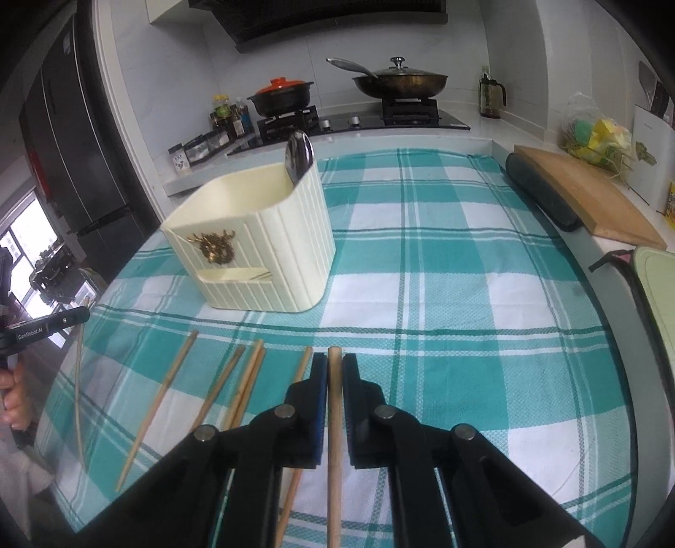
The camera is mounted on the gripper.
Query: From where the camera stands, is the point at 313,204 or the point at 433,251 closer?
Result: The point at 313,204.
Query: I'd like the distance from the camera to the point at 299,452. Report lengths in mm. Roughly is fine.
Result: 67 mm.
Query: Can you tell me whether the point at 146,388 or the point at 185,147 is closer to the camera?
Result: The point at 146,388.
Query: Depth difference? the point at 261,332 vs. the point at 535,346. Report lengths in mm. Roughly is fine.
Result: 76 mm.
